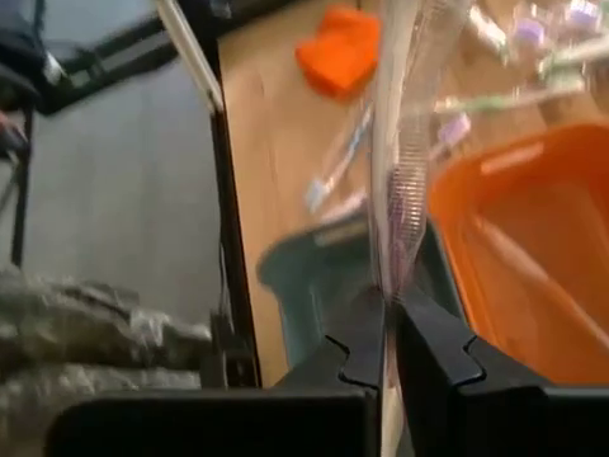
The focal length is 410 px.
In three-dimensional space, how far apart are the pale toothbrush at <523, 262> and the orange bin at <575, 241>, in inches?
1.7 inches
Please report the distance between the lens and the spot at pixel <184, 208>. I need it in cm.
154.0 centimeters
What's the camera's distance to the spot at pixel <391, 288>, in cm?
9.6 centimeters
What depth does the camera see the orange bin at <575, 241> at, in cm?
30.1 centimeters
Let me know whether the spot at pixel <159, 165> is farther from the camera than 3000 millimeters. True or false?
false
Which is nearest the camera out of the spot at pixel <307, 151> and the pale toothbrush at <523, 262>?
the pale toothbrush at <523, 262>
